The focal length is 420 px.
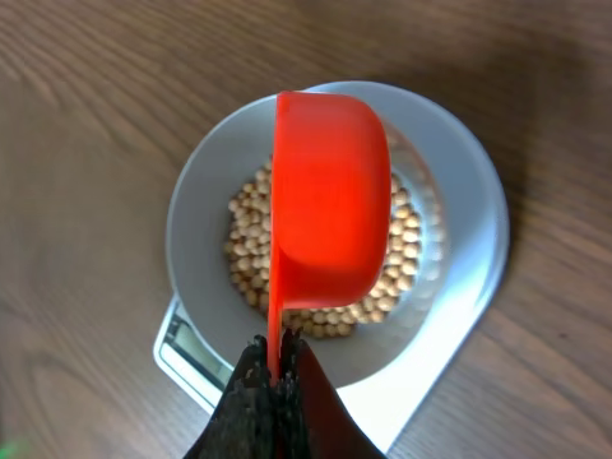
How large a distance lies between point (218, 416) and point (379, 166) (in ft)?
0.202

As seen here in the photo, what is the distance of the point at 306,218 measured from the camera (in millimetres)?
89

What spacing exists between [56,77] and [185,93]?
14.1 cm

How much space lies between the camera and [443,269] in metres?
0.146

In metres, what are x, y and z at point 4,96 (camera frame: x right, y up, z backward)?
(-0.282, 0.125, -0.358)

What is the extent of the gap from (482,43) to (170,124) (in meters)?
0.199

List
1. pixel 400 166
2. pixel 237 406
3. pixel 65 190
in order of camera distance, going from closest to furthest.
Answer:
1. pixel 237 406
2. pixel 400 166
3. pixel 65 190

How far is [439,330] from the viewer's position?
0.190 metres

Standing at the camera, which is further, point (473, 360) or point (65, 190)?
point (65, 190)

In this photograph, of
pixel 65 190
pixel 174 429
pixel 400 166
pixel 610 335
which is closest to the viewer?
pixel 400 166

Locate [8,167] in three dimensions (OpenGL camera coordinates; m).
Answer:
(-0.275, 0.057, -0.355)

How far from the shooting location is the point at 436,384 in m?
0.224

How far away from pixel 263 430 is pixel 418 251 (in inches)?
5.26

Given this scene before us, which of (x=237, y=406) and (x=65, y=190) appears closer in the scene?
(x=237, y=406)

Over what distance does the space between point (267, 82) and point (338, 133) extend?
0.596 ft

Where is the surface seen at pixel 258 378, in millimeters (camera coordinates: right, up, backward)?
(-9, -29, -80)

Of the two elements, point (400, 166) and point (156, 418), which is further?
point (156, 418)

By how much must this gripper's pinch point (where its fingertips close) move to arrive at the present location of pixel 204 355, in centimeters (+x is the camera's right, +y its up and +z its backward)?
(-5.5, -4.5, -16.2)

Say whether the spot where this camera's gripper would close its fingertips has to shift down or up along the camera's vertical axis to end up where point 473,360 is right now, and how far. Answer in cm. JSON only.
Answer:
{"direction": "down", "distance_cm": 3.2}

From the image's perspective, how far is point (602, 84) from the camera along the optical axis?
0.653 feet

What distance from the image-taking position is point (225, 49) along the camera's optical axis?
27.1 centimetres

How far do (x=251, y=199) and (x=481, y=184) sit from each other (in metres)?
0.103

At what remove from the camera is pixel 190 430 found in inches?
11.09

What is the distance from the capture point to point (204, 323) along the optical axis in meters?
0.183

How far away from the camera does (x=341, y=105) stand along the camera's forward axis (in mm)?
100

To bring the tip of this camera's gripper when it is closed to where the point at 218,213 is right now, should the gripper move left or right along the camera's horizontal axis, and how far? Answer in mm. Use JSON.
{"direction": "left", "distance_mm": 34}

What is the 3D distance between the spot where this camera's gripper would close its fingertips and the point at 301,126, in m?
0.058
